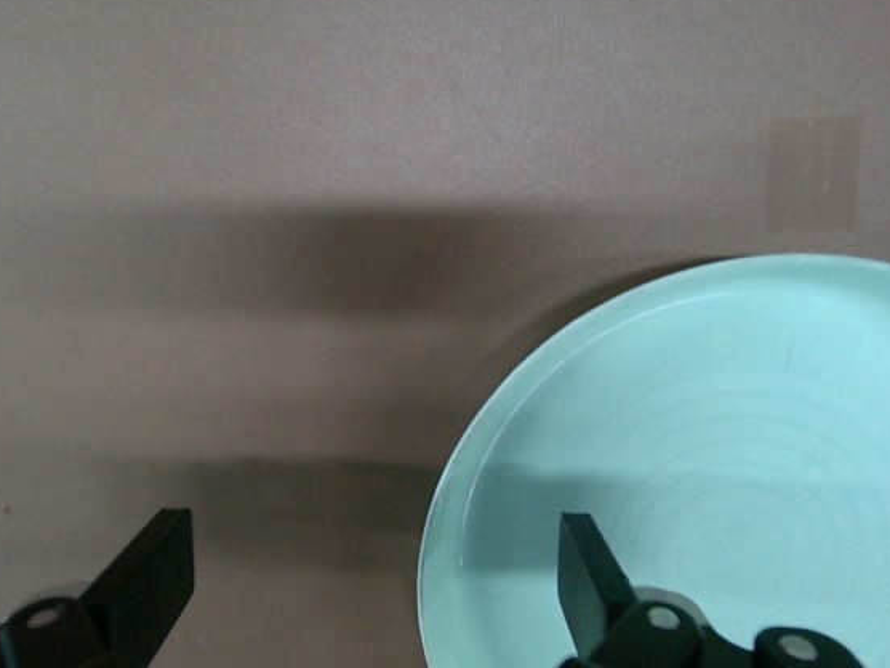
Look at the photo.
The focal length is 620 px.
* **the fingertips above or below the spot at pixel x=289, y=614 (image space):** Above
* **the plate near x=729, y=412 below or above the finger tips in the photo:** Above
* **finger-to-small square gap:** 0.154 meters
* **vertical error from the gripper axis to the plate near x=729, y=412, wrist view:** Up: 0.026 meters
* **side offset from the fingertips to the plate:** Right: 0.099 meters
